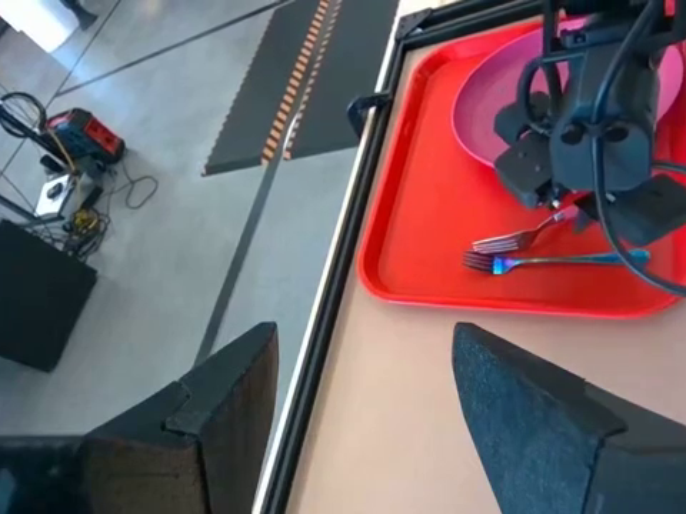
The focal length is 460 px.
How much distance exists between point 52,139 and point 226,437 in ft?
12.568

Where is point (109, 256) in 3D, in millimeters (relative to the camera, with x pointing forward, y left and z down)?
(2783, 1441, -4)

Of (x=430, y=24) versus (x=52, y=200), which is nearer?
(x=430, y=24)

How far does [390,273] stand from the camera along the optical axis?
60.2 cm

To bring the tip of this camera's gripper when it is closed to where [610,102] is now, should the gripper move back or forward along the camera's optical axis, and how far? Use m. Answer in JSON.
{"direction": "forward", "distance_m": 0.185}

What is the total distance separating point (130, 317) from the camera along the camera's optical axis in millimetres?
2362

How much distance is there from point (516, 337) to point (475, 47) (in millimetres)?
486

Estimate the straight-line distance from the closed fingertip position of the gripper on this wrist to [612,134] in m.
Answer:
0.273

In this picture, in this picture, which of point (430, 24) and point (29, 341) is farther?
point (29, 341)

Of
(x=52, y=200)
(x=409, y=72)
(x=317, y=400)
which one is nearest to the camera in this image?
(x=317, y=400)

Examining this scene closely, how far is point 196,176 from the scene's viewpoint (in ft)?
9.060

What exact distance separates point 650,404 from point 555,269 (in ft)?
0.511

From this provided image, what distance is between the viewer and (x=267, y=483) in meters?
0.525

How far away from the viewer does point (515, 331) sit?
496 millimetres

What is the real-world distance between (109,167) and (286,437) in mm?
3440

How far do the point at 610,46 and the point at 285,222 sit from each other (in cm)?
191.4

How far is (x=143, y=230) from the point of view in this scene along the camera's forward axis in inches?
107.73

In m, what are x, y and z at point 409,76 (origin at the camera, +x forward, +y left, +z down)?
(0.806, -0.114, -0.312)

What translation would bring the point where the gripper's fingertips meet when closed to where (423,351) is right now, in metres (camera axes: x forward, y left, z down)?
(0.424, -0.086, 0.089)

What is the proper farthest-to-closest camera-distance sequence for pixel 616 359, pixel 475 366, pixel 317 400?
pixel 317 400 > pixel 616 359 > pixel 475 366

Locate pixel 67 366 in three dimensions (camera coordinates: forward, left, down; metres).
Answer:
(2.411, 1.483, 0.589)

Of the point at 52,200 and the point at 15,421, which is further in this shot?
the point at 52,200

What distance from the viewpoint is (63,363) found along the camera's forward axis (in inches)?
96.37

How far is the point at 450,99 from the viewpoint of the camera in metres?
0.716

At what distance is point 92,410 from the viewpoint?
213.5 centimetres

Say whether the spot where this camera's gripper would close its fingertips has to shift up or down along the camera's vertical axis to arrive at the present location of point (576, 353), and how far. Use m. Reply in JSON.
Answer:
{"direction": "down", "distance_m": 0.075}

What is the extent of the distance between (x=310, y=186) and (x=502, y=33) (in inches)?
61.13
